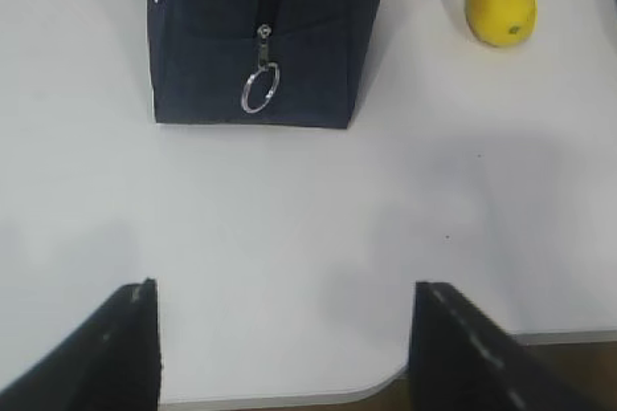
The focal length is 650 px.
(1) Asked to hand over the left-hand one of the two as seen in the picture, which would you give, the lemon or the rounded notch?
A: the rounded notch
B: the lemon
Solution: A: the rounded notch
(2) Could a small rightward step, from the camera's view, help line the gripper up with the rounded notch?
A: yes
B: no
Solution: A: yes
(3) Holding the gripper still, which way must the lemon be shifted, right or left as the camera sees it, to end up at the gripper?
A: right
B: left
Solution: B: left
